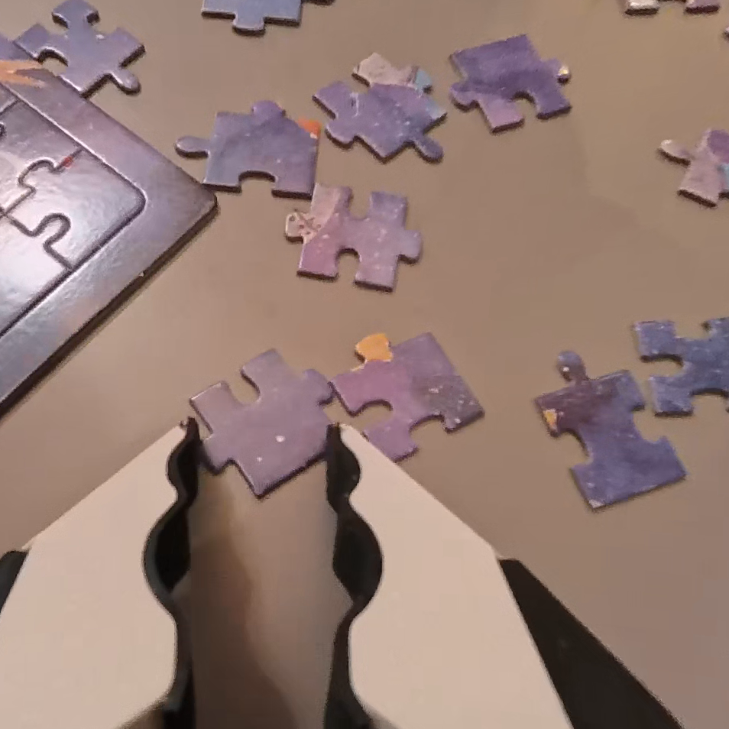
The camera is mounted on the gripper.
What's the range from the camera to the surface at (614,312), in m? 0.191 m
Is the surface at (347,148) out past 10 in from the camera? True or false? False
